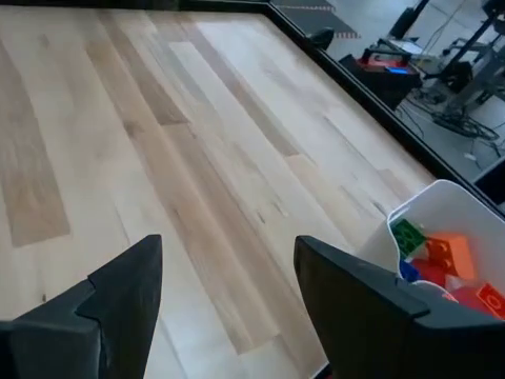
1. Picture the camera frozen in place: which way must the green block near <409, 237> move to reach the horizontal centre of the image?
left
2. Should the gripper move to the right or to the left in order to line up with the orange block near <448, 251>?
right
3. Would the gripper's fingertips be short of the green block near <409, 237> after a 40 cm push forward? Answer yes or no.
No
